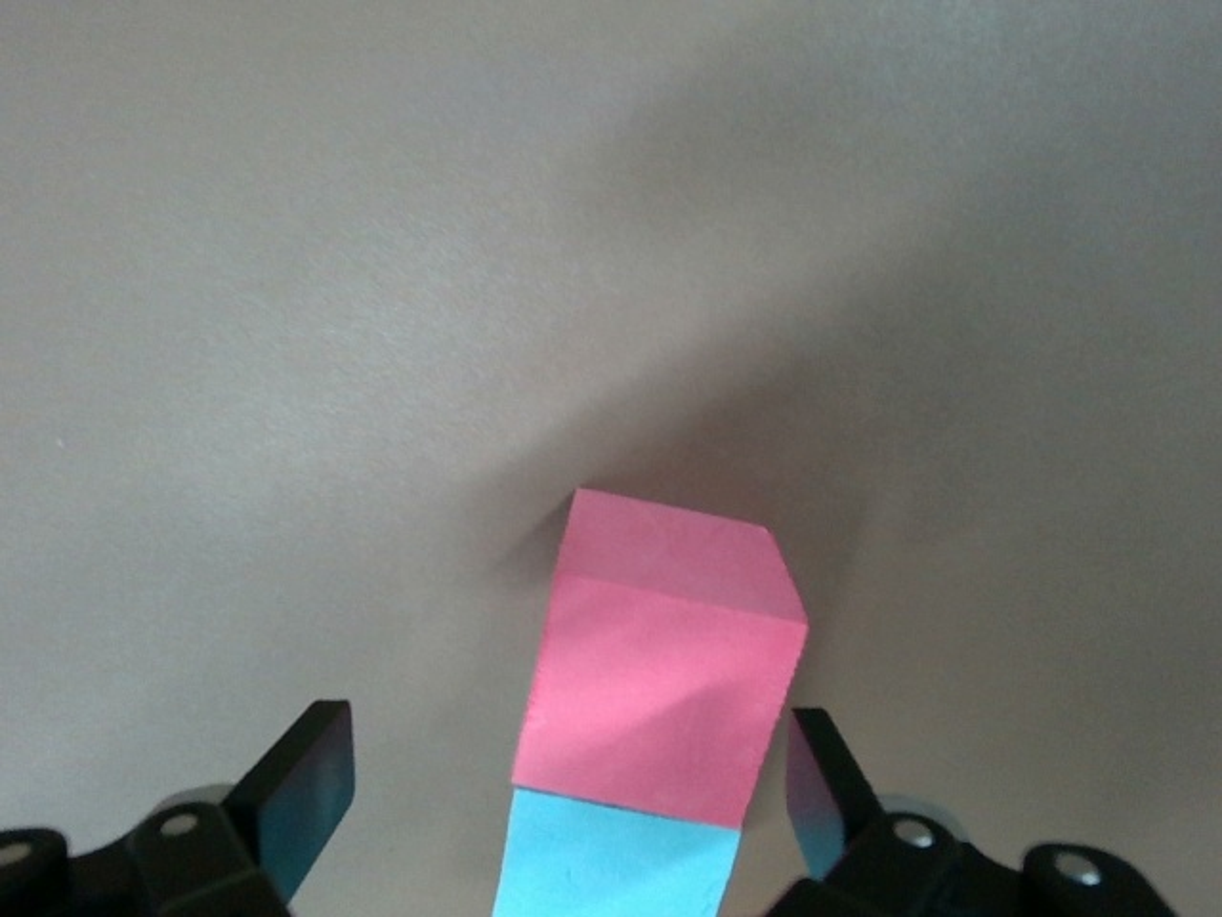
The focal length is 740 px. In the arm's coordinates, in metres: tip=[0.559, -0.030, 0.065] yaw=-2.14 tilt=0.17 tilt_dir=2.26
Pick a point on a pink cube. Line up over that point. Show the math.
Pink cube: pixel (661, 661)
Going straight down, the gripper lands at: (577, 709)
Gap right in the picture: about 0.020 m
Gap up in the picture: about 0.014 m
Picture right, in the arm's axes = (cos(yaw), sin(yaw)) = (cos(-2.14), sin(-2.14)) = (-0.539, -0.842)
Picture up, in the arm's axes = (-sin(yaw), cos(yaw)) = (0.842, -0.539)
Move = gap right * picture right + gap up * picture up = 0.020 * (-0.539, -0.842) + 0.014 * (0.842, -0.539) = (0.001, -0.024) m
Goal = tip + move = (0.559, -0.030) + (0.001, -0.024) = (0.560, -0.054) m
Distance to move = sqrt(0.001^2 + (-0.024)^2) = 0.024 m
Lined up before moving (within 0.02 m)? 0.024 >= 0.02, so no
